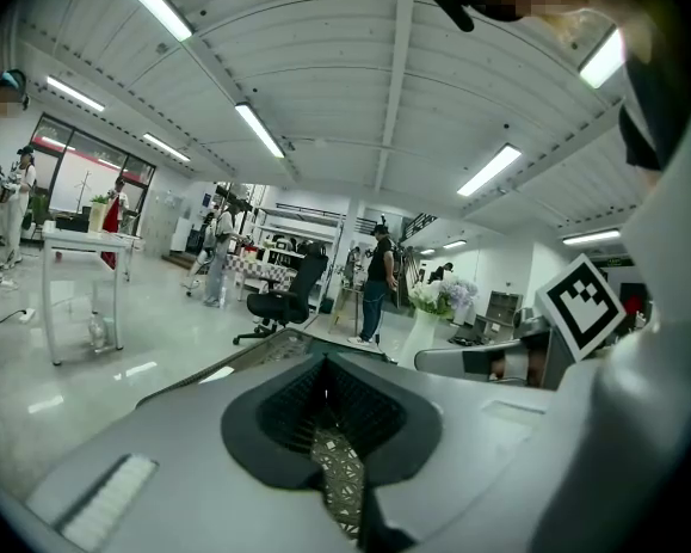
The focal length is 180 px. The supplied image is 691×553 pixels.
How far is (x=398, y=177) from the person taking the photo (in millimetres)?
3067

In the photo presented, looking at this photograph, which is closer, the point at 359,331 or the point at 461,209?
the point at 359,331

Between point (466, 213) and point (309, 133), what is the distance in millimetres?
3417

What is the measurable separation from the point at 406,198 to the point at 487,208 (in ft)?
5.379

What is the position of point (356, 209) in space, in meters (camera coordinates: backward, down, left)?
(-3.778, -1.458, -0.249)

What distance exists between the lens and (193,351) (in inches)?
45.55

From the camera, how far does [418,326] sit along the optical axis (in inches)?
22.99

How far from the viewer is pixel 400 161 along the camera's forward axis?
8.478 ft

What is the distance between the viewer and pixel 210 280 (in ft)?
6.744

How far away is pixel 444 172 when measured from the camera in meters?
2.521

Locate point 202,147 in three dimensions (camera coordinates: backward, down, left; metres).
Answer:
(-2.636, -2.811, 3.055)

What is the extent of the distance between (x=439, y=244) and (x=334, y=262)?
3450 mm

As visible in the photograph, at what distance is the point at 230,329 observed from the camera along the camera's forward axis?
177.5 centimetres

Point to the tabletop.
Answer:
(339, 478)

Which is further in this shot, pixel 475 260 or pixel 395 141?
pixel 475 260

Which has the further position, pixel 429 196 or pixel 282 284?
pixel 429 196

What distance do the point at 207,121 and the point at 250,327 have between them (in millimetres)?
3418

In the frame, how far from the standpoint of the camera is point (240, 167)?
11.848 ft
